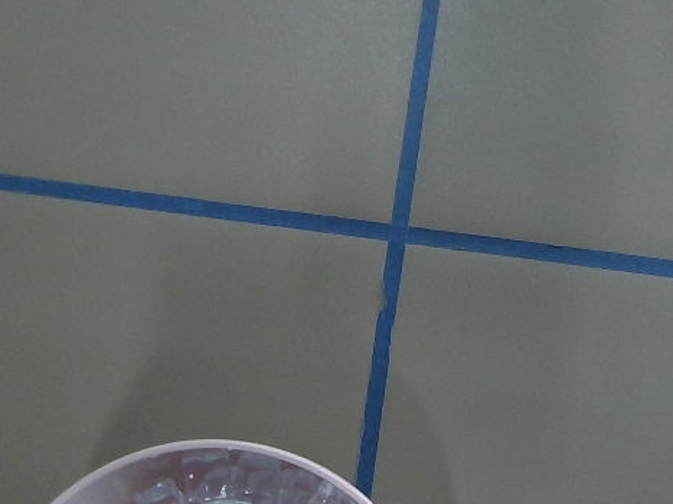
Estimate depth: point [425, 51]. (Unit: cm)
40 cm.

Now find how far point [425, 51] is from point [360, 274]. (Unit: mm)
It comes to 139 mm.

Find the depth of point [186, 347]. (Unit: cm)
Depth: 39 cm.

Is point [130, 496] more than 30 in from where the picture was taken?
No.

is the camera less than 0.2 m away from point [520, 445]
No.

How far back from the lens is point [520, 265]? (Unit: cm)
About 37 cm from the camera.

